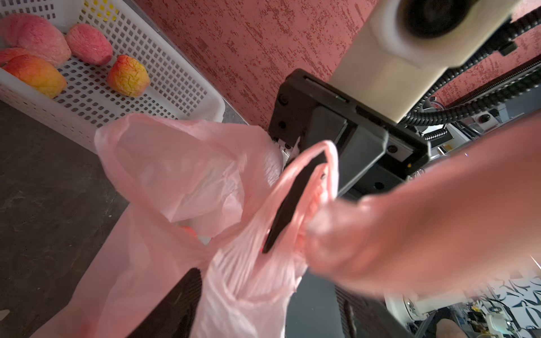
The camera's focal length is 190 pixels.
How far away from the viewer does pixel [206, 83] sit? Use centimetres.
=> 44.2 cm
Guess how far pixel [365, 299] is from the lens. Use centimetres.
=> 7.1 cm
Please determine how far apart pixel [458, 88] and pixel [206, 83] are. Use centimetres.
=> 73.6 cm
For this image, determine the depth of pixel [162, 26]. Use centimetres.
=> 63.1 cm
